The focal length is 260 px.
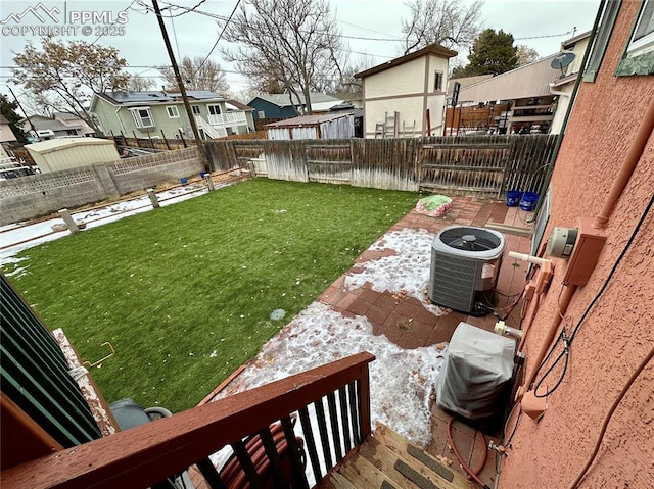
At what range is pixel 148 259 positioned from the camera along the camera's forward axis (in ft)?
19.7

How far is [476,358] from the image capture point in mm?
2135

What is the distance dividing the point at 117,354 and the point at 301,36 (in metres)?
22.1

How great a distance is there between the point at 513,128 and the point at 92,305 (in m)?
18.4

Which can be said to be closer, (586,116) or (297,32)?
(586,116)

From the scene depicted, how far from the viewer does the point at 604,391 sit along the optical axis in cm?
76

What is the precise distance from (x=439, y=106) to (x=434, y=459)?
45.9ft

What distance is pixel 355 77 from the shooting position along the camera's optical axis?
12203 mm

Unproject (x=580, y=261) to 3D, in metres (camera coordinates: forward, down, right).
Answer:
(1.10, 0.07, 1.06)

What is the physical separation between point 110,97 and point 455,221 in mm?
27956

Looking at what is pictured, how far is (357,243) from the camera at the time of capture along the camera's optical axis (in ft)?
18.7

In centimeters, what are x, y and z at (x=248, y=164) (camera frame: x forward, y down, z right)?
(1207, -367, -359)

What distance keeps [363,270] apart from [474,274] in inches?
77.2

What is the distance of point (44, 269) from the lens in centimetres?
618

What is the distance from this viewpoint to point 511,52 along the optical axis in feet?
75.4

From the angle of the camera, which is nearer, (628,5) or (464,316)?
(628,5)

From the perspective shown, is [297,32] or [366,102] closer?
[366,102]

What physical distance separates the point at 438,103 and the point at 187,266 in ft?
41.9

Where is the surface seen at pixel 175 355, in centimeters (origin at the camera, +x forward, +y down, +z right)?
(348, 148, -201)

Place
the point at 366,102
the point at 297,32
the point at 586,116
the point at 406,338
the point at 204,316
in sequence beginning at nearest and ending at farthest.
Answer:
the point at 586,116 < the point at 406,338 < the point at 204,316 < the point at 366,102 < the point at 297,32

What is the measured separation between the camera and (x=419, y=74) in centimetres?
1119

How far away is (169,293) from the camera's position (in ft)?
15.5

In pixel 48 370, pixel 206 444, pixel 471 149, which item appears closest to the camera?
pixel 206 444
